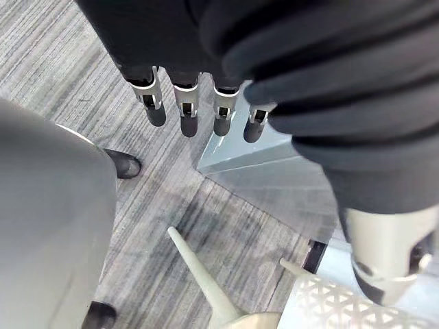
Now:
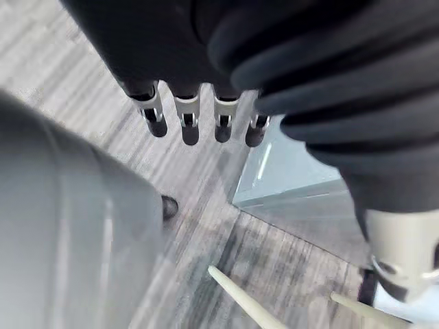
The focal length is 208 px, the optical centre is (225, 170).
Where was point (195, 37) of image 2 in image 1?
on the gripper
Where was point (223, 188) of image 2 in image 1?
[190, 153]
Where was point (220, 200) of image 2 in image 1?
[185, 164]
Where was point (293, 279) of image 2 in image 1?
[247, 244]
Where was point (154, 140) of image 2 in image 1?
[120, 91]
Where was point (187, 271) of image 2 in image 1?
[145, 228]
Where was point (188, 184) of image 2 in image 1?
[154, 145]
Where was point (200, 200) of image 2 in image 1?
[165, 162]
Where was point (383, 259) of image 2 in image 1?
moved
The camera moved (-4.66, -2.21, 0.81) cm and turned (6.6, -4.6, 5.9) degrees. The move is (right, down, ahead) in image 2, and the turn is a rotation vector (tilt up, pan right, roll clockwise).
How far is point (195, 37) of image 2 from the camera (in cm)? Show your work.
Same point in image 1: it moves with the camera, so can't triangulate
Depth ≈ 6.5 cm
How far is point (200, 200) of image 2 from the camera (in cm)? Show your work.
Same point in image 1: (165, 162)
Lens distortion: small
With the camera's turn undone = (165, 162) rotated by (-6.6, 4.6, -5.9) degrees = (183, 191)
Disparity in x = 183 - 200 = -17 px
Pixels from centre = 183 - 225 = -42 px
Depth = (focal length · move right - pixels from centre · move ahead) / disparity = (208 · (-4.66) - (-42) · 0.81) / (-17) = (-969.28 - (-34.02)) / (-17) = -935.26 / (-17) = 55.0 cm
